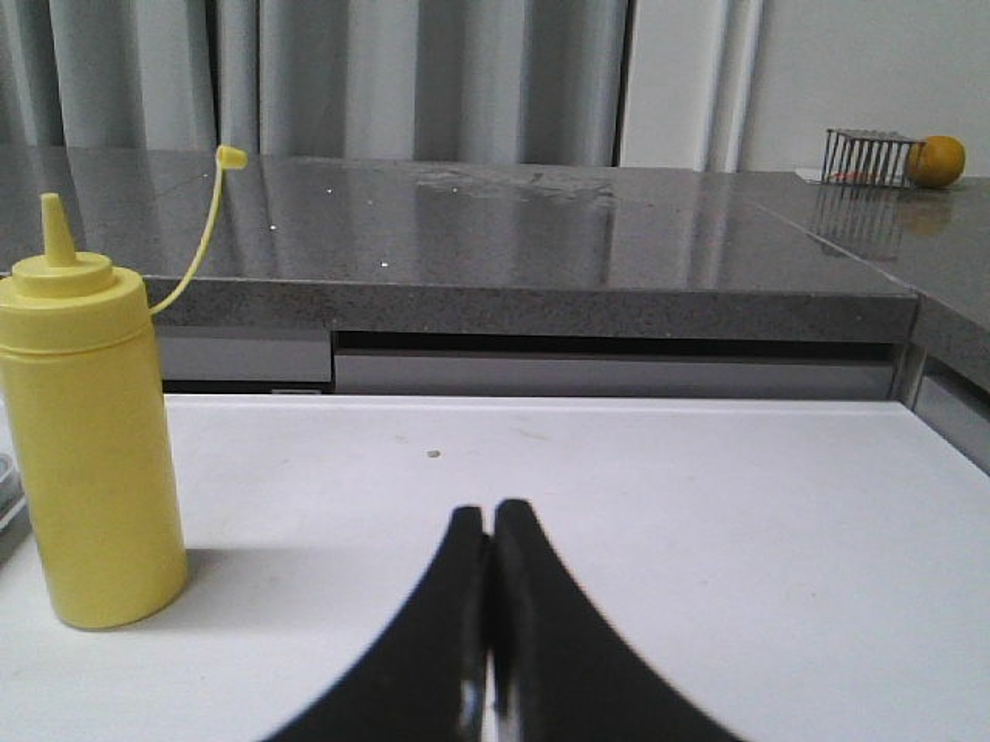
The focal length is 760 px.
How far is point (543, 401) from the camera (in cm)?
61.4
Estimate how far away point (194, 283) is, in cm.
56.5
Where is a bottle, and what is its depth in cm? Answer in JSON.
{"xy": [81, 374], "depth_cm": 30.9}
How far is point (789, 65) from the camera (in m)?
1.14
